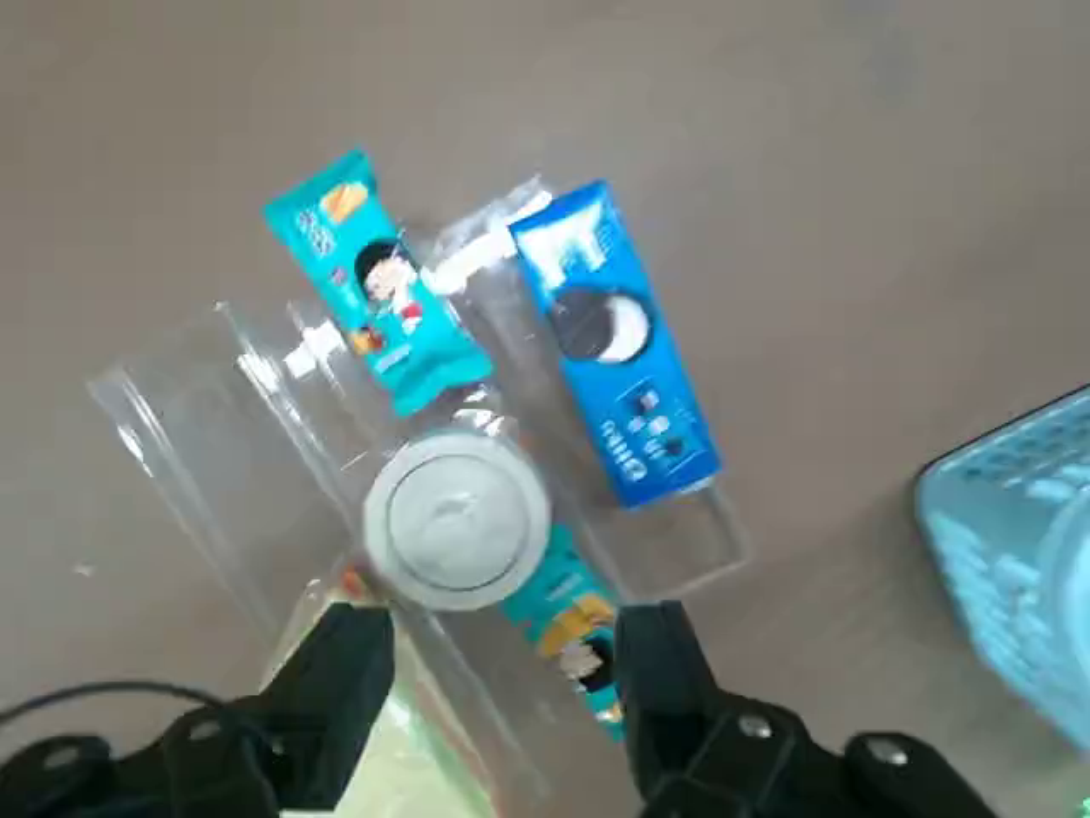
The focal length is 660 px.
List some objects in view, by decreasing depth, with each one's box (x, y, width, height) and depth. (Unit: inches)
1. clear plastic tray: [414, 177, 337, 423], 18.3 in
2. clear plastic tray: [92, 303, 530, 500], 17.4 in
3. light blue plastic basket: [916, 389, 174, 361], 14.1 in
4. blue cookie packet: [509, 181, 213, 327], 14.0 in
5. teal snack packet: [264, 150, 228, 266], 12.2 in
6. white round lid: [363, 431, 189, 179], 11.0 in

